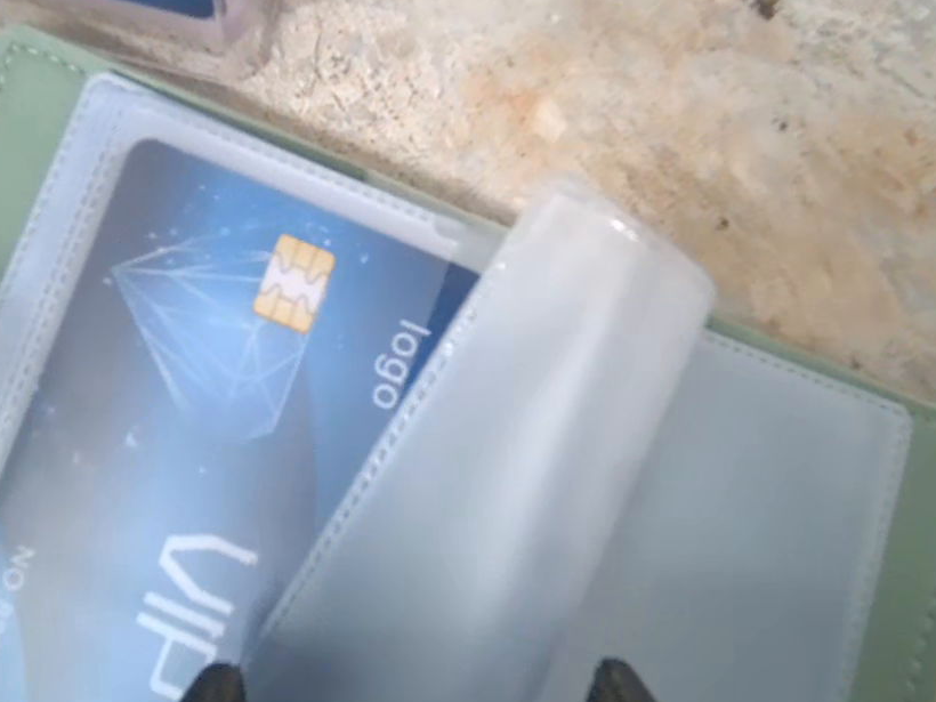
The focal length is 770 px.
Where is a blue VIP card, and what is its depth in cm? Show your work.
Location: (253, 322)
Edge pixels: (11, 447), (295, 569)
Size in pixels = √((295 - 11)² + (569 - 447)²) = 309 px
Real size ≈ 4.2 cm
Distance from the camera = focal length × real size / size in pixels = 770 × 4.2 / 309 = 10.5 cm
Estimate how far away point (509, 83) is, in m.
0.124
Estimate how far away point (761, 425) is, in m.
0.113
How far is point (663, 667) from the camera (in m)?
0.109
